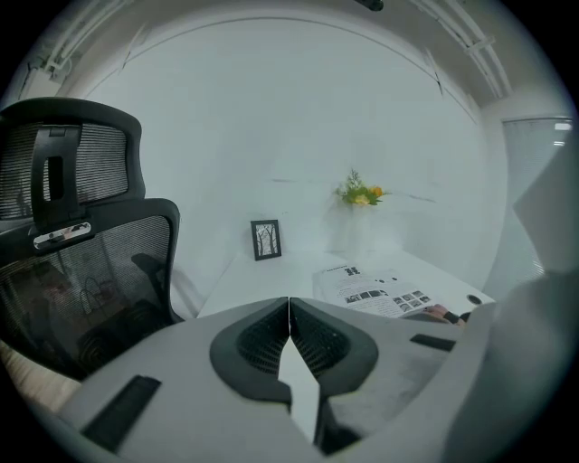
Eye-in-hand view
Taking 57 cm as the threshold, is the book located at (x=375, y=292) beyond it from the camera? (Y/N) Answer: N
So how far away from us is the spot at pixel (x=242, y=286) in this picture? No need to be exact. Answer: 37 cm
Let me know the depth of the spot at pixel (x=184, y=226). No need to be exact. Answer: 54 cm
How far from the camera would you say the spot at pixel (x=366, y=305) is? No need to be exact. Answer: 24 cm
